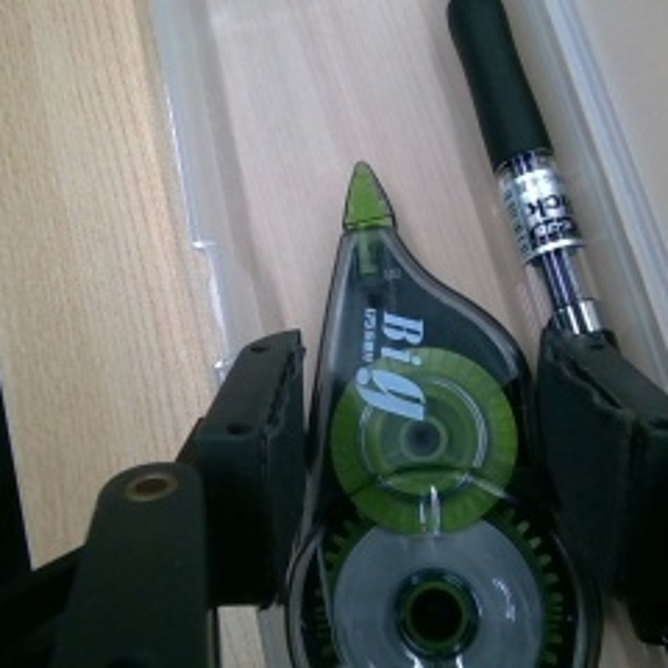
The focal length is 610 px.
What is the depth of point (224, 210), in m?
0.127
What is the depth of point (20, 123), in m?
0.137
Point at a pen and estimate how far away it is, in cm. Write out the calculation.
Position in the image: (527, 173)
Endpoints: (497, 175), (552, 156)
Apparent size = √((552 - 497)² + (175 - 156)²) = 58 px
Physical size ≈ 1.1 cm
Depth = focal length × physical size / apparent size = 610 × 1.1 / 58 = 11.6 cm
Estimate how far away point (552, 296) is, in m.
0.109
